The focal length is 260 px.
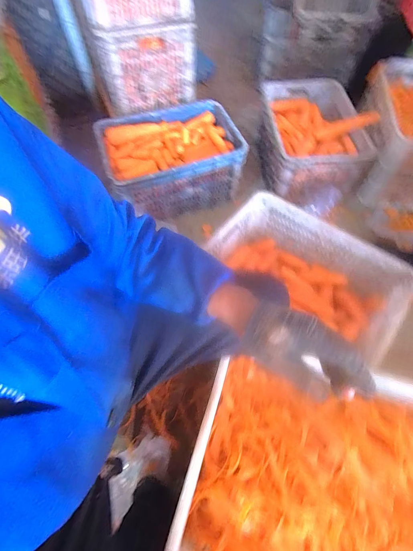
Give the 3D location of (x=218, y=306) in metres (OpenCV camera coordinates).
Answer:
(0.016, 0.042, 0.351)

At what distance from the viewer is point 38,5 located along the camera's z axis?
117.5cm

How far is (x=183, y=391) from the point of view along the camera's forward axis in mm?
844

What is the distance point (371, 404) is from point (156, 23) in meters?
1.314

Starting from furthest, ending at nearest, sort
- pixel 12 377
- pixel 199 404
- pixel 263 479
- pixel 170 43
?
pixel 170 43, pixel 199 404, pixel 263 479, pixel 12 377

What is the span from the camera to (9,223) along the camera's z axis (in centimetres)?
21.6

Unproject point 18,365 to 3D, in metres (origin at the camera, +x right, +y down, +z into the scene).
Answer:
(-0.139, 0.067, 0.195)

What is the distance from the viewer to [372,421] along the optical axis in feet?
1.924

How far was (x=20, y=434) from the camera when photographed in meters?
0.219

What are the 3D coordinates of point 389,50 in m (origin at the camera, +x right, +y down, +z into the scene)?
(0.857, -1.052, 1.234)

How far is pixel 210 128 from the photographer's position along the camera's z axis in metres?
1.112

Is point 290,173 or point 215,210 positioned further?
point 215,210

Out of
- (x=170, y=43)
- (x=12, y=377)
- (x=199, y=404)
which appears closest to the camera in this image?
(x=12, y=377)

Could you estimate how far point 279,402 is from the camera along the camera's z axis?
2.115 ft

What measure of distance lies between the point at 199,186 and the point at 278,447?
89.7 cm

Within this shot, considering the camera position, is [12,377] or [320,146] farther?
[320,146]

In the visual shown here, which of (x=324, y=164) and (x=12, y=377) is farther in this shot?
(x=324, y=164)

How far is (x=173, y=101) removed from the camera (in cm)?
110.8

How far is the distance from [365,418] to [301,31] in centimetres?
170.9

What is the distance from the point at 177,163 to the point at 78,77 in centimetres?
83.9

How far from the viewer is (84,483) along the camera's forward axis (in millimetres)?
279

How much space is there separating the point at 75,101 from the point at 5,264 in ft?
5.355

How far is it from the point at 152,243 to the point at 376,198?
3.831 ft
